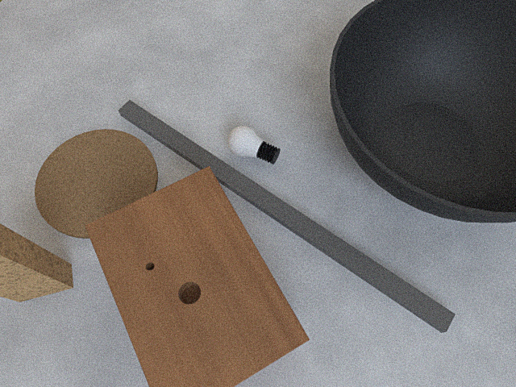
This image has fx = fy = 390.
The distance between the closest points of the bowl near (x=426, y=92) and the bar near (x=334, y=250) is 0.04 m.
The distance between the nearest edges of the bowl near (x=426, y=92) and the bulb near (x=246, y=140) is 0.05 m.
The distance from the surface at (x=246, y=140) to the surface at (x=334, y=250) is 0.10 m.
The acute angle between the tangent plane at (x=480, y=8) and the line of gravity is 10 degrees.
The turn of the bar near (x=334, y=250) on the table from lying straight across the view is 36 degrees.
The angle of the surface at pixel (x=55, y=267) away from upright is 0 degrees.
